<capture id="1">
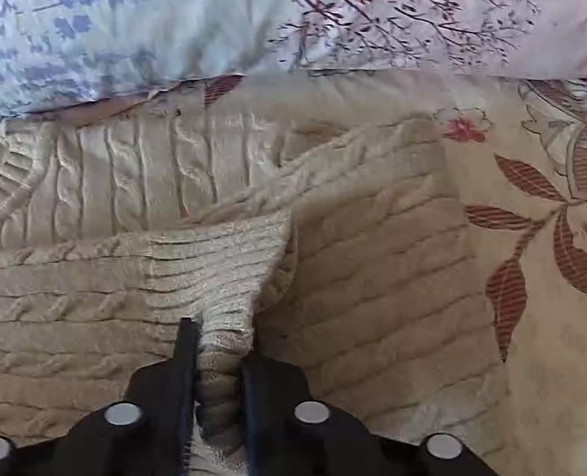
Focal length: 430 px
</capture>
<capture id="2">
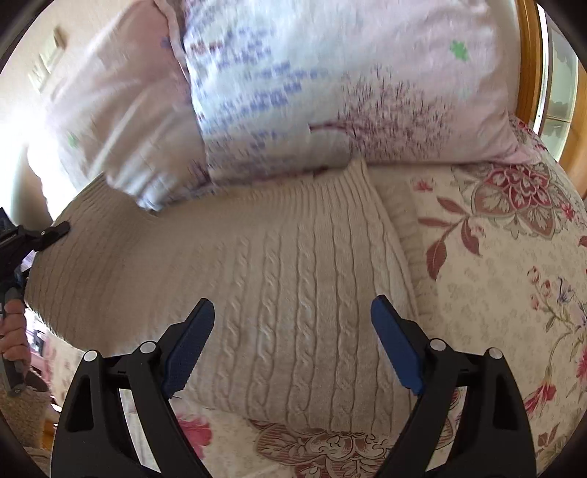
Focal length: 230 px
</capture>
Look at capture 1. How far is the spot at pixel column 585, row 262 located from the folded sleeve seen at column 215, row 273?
About 14.4 centimeters.
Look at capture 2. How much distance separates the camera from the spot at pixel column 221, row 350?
About 14.5 centimeters.
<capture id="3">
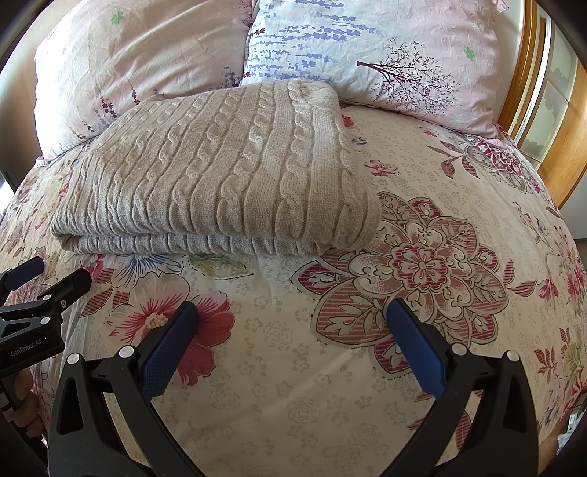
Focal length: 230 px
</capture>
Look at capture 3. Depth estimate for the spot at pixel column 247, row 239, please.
About 12.3 centimeters.
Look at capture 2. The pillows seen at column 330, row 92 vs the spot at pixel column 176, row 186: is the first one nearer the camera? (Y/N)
Y.
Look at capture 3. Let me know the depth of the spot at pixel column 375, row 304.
About 11.2 centimeters.
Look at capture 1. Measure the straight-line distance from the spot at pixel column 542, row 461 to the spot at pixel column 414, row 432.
About 5.7 centimeters.
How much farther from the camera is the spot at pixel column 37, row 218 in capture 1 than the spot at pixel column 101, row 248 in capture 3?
3.6 centimeters.
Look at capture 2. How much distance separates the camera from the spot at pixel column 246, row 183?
About 26.1 centimeters.
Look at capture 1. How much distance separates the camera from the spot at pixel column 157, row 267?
About 13.8 centimeters.
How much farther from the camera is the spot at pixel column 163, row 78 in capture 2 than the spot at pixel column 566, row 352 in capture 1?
7.3 centimeters.
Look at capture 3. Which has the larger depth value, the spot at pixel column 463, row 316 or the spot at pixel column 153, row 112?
The spot at pixel column 153, row 112.
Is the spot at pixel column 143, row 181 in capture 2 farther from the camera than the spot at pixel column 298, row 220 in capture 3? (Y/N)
Y.
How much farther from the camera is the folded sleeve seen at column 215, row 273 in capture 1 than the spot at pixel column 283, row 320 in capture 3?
2.4 centimeters.
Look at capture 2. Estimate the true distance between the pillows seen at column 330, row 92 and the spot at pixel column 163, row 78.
About 21.8 centimeters.
